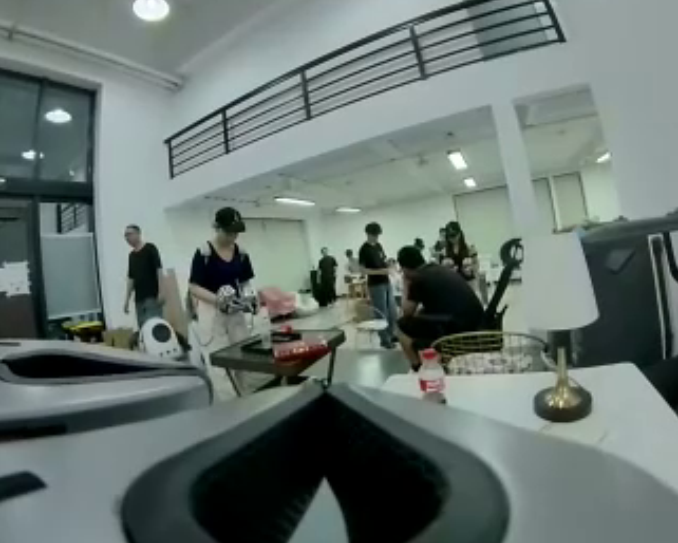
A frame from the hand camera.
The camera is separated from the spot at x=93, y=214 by 4.3 metres.
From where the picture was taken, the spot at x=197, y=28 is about 4.3 metres away.
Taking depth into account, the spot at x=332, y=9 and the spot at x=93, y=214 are 4.8 metres apart.
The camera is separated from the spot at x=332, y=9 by 3.5 metres.
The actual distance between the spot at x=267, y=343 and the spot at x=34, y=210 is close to 4.5 metres.
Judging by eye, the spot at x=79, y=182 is 4.1 metres from the camera.
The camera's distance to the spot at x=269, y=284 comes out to 7.2 metres.
